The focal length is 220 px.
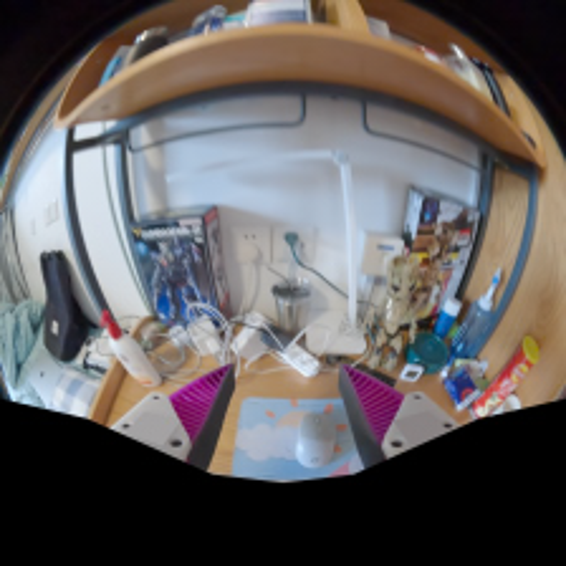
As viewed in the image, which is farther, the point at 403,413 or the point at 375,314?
the point at 375,314

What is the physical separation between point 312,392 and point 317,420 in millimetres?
91

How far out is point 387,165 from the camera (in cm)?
37.2

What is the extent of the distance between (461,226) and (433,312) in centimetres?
24.1

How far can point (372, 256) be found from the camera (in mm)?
431

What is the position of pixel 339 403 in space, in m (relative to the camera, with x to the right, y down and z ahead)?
(0.109, 0.234, 0.374)

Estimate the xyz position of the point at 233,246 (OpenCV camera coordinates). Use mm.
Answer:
(-112, -81, 487)

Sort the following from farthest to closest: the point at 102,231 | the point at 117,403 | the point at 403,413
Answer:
1. the point at 102,231
2. the point at 117,403
3. the point at 403,413

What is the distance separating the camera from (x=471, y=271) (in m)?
0.43

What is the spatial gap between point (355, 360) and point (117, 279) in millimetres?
711

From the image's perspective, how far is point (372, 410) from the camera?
0.296ft

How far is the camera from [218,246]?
0.47 metres

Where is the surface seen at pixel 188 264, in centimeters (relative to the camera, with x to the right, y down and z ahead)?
(-19.7, -3.8, 42.8)

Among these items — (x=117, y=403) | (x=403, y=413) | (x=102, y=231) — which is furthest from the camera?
(x=102, y=231)

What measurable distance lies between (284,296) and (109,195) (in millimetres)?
511

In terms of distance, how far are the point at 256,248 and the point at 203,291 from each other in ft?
0.49

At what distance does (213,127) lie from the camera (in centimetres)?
34.1

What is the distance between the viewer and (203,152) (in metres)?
0.38

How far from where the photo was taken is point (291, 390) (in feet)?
1.33

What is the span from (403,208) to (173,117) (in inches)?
21.31

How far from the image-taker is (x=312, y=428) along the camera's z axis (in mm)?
292

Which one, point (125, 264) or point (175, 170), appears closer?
point (175, 170)
